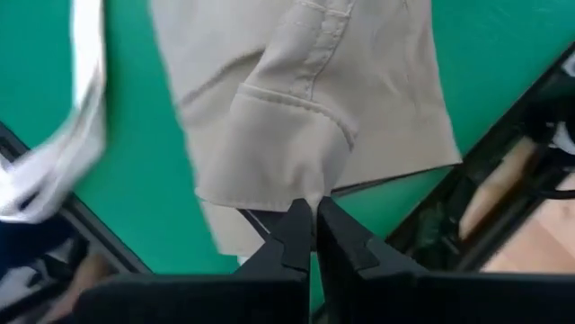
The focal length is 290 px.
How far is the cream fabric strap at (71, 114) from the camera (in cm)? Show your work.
Physical size ≈ 18.1 cm
Opposite edges: (24, 223), (103, 42)
Size in the image = √((103 − 24)² + (223 − 42)²) = 197 px
Depth = focal length × physical size ÷ size in the image = 290 × 18.1 ÷ 197 = 26.6 cm
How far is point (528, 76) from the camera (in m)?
0.275
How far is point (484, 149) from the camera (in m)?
0.266
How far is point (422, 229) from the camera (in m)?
0.258
